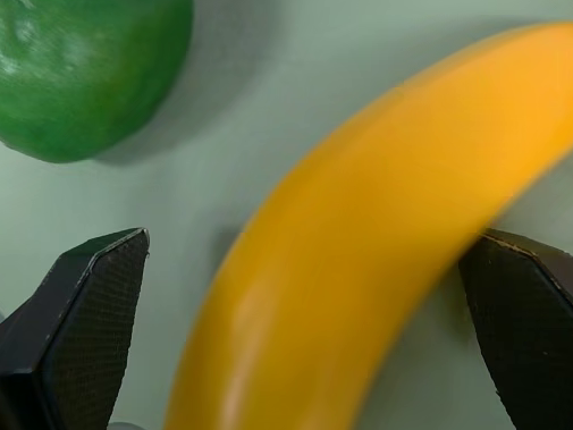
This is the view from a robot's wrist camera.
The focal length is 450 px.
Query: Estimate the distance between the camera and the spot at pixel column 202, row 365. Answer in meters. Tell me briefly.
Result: 0.080 m, roughly.
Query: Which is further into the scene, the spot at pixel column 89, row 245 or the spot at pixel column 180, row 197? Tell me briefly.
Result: Farther: the spot at pixel column 180, row 197
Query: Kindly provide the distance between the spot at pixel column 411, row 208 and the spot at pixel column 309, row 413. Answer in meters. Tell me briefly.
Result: Approximately 0.040 m.
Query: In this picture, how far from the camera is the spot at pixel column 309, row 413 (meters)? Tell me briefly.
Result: Roughly 0.076 m from the viewpoint.
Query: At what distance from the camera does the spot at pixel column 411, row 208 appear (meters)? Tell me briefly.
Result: It's about 0.081 m away.
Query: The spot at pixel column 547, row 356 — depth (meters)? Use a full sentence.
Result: The spot at pixel column 547, row 356 sits about 0.072 m away.
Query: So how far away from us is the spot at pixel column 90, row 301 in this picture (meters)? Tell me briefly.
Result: 0.067 m from the camera.
